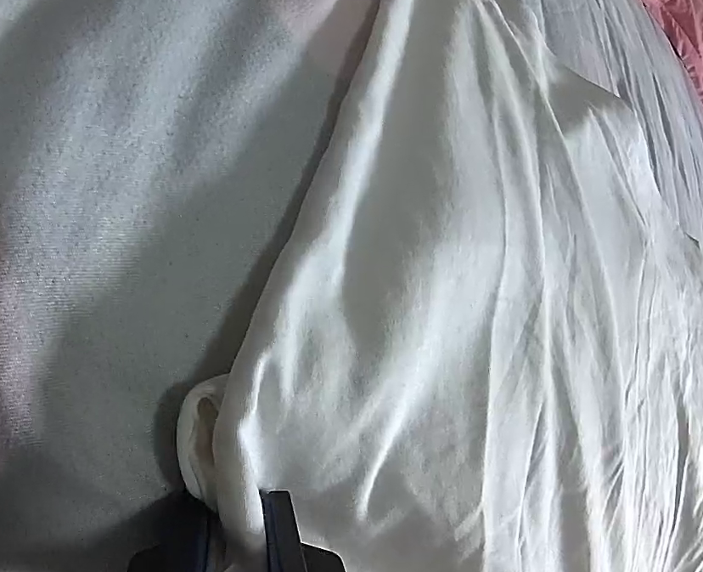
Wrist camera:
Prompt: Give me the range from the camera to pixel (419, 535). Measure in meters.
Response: 0.143 m

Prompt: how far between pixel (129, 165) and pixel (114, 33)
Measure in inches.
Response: 1.7 in

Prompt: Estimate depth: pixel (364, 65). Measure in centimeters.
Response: 17.3 cm

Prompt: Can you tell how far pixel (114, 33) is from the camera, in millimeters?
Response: 125 mm

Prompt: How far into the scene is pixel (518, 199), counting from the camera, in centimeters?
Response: 20.1 cm

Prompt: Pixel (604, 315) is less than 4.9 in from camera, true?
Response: no

